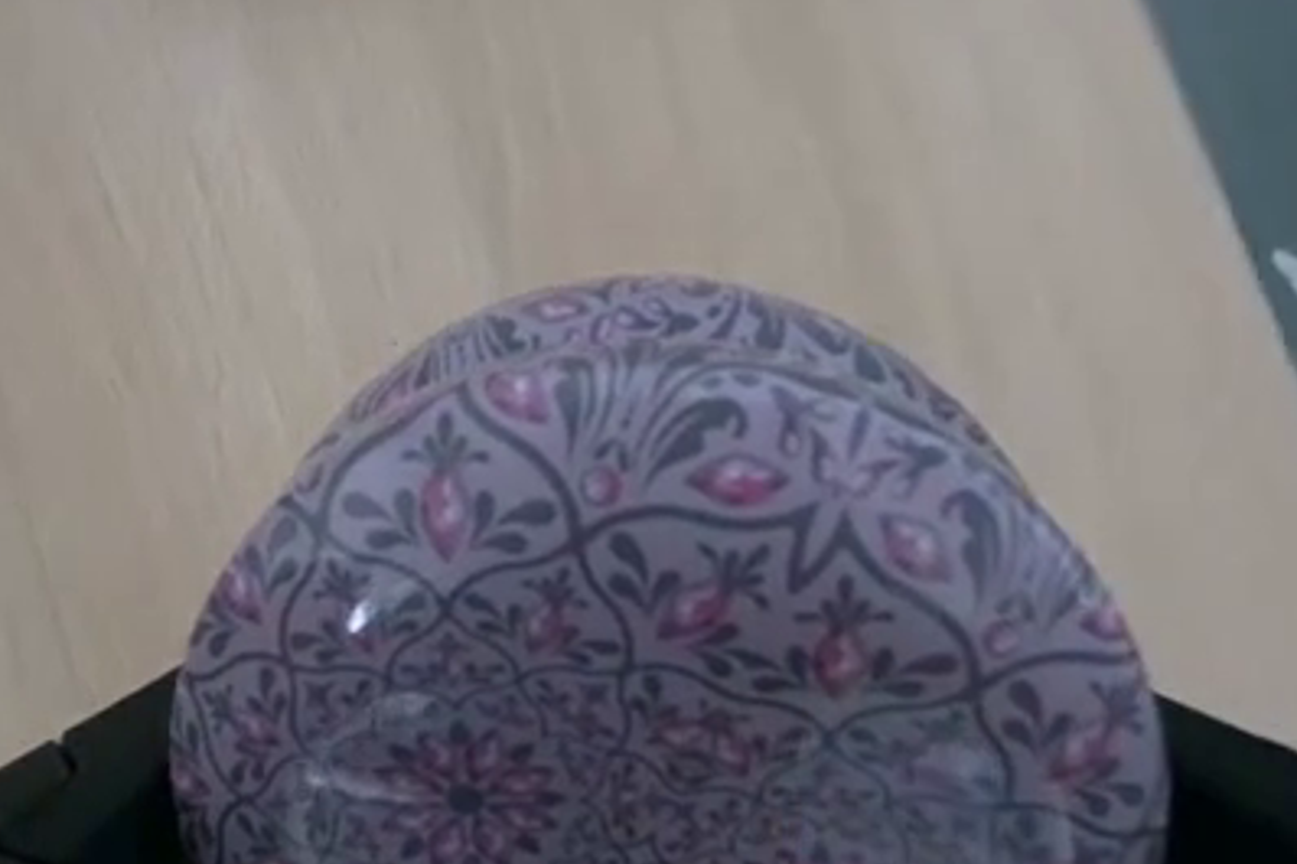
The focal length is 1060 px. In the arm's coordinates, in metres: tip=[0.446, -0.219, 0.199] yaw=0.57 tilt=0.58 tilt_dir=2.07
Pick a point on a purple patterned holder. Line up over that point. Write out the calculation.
Purple patterned holder: pixel (666, 660)
Going straight down, the gripper lands at: (615, 649)
Offset right in the picture ≈ -0.003 m
Offset up in the picture ≈ -0.003 m
Picture right, in the arm's axes = (cos(yaw), sin(yaw)) = (cos(0.57), sin(0.57)) = (0.842, 0.540)
Picture up, in the arm's axes = (-sin(yaw), cos(yaw)) = (-0.540, 0.842)
Move = offset right · picture right + offset up · picture up = -0.003 · (0.842, 0.540) + (-0.003) · (-0.540, 0.842) = (-0.001, -0.004) m
New position = tip + move = (0.446, -0.219) + (-0.001, -0.004) = (0.445, -0.223) m
Distance to move = √((-0.001)² + (-0.004)²) = 0.004 m
Lined up before the move (within 0.02 m)? 0.004 < 0.02, so yes
